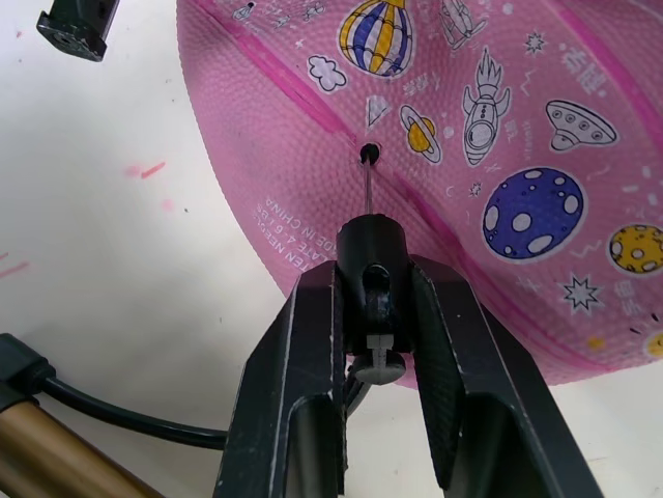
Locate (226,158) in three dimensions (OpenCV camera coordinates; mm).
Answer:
(-32, -26, 122)

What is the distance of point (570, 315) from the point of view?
0.09 metres

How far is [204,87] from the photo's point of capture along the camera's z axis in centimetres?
12.0

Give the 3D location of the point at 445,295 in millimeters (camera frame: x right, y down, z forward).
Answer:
(21, 9, 77)

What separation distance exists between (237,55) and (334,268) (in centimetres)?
7.0

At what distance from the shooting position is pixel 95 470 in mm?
154

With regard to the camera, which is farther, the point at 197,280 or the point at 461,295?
the point at 197,280

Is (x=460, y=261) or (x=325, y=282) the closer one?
(x=325, y=282)

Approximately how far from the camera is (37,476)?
0.15m

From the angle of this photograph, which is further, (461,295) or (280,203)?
(280,203)

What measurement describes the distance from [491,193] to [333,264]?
0.148ft

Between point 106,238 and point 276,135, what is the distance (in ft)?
0.47

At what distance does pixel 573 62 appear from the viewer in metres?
0.08

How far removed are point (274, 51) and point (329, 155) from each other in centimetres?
3.3

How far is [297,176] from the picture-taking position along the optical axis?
0.12m

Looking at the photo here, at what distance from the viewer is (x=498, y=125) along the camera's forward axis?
101 mm

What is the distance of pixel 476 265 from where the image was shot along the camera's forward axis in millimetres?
106

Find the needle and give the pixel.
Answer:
(368, 183)
